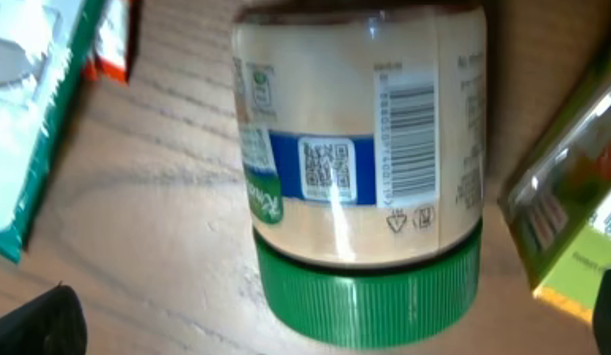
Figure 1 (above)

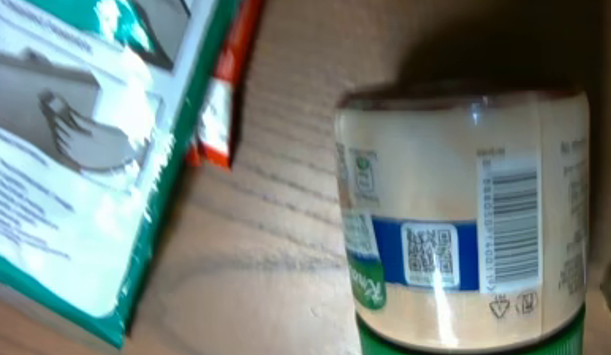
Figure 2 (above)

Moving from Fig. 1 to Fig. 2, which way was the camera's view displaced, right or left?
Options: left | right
left
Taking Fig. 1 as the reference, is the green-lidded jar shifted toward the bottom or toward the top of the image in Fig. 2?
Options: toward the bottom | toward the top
toward the bottom
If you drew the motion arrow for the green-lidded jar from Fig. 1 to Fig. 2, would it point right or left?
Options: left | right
right
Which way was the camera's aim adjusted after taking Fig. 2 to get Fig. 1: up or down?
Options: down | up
down
